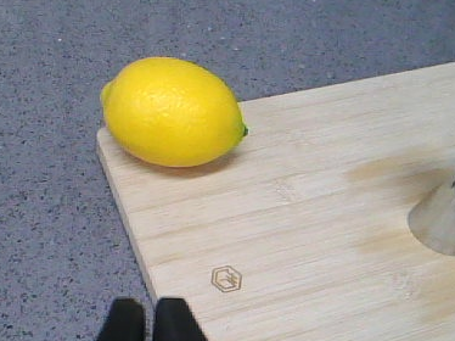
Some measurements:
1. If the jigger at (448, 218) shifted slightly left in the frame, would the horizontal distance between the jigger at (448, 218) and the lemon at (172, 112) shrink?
Yes
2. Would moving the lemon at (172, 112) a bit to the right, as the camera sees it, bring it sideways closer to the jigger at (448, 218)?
Yes
